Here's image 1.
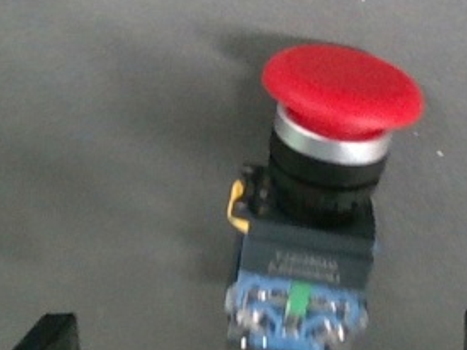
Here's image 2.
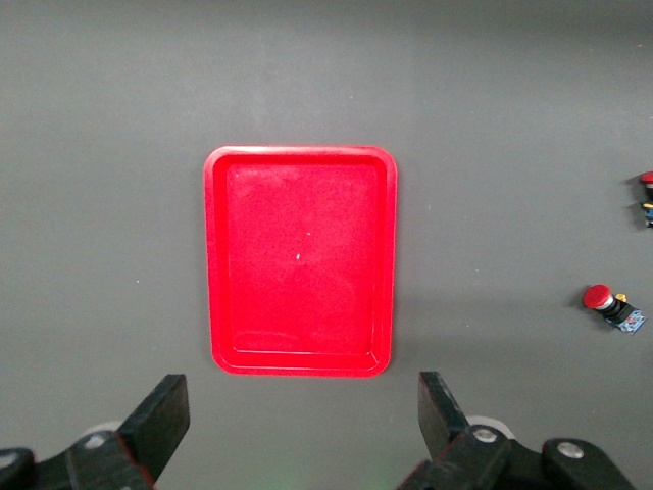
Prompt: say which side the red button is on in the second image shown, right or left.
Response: Right.

